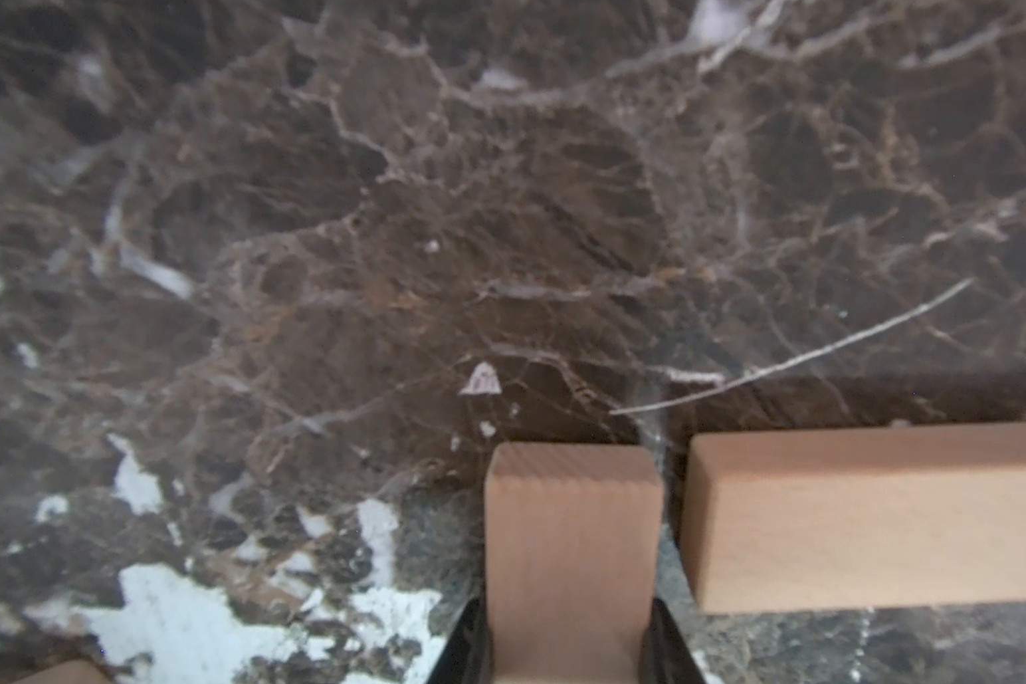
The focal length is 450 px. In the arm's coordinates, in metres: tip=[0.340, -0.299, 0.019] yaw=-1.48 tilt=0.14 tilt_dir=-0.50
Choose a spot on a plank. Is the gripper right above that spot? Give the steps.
Plank: at (573, 500)
Going straight down, the gripper lands at: (566, 624)
Offset right in the picture: about 0.000 m
Offset up in the picture: about 0.036 m
Picture right, in the arm's axes = (cos(yaw), sin(yaw)) = (cos(-1.48), sin(-1.48)) = (0.091, -0.996)
Picture up, in the arm's axes = (-sin(yaw), cos(yaw)) = (0.996, 0.091)
Move = offset right * picture right + offset up * picture up = 0.000 * (0.091, -0.996) + 0.036 * (0.996, 0.091) = (0.036, 0.003) m
Target = tip + move = (0.340, -0.299) + (0.036, 0.003) = (0.376, -0.296) m
Length of the move = sqrt(0.036^2 + 0.003^2) = 0.036 m
Lined up (within 0.02 m)? 0.036 >= 0.02, so no
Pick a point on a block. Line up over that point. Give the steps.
Block: at (949, 514)
Going straight down, the gripper lands at: (566, 624)
Offset right in the picture: about 0.066 m
Offset up in the picture: about 0.031 m
Picture right, in the arm's axes = (cos(yaw), sin(yaw)) = (cos(-1.48), sin(-1.48)) = (0.091, -0.996)
Picture up, in the arm's axes = (-sin(yaw), cos(yaw)) = (0.996, 0.091)
Move = offset right * picture right + offset up * picture up = 0.066 * (0.091, -0.996) + 0.031 * (0.996, 0.091) = (0.037, -0.063) m
Target = tip + move = (0.340, -0.299) + (0.037, -0.063) = (0.377, -0.362) m
Length of the move = sqrt(0.037^2 + (-0.063)^2) = 0.073 m
Lined up to begin with (within 0.02 m)? 0.073 >= 0.02, so no
